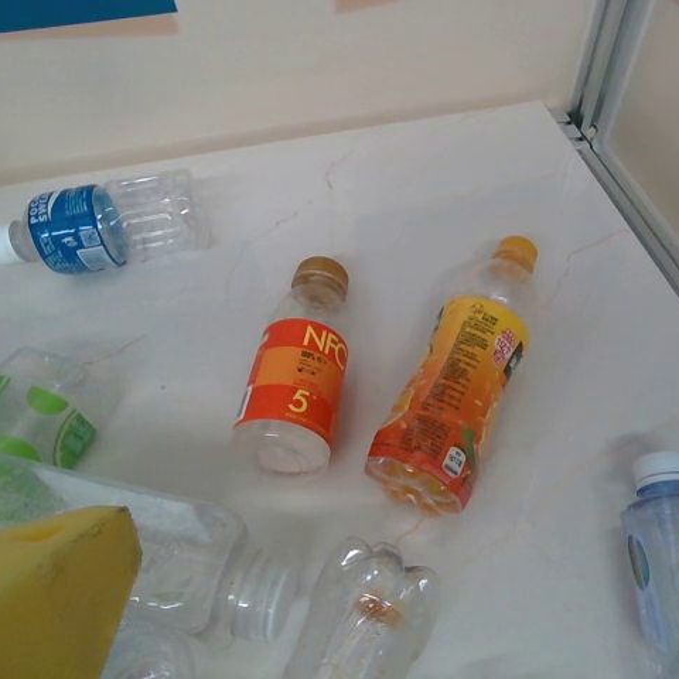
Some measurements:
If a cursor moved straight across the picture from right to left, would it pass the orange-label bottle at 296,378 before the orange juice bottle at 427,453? no
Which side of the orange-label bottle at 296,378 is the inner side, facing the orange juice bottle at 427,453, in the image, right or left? right
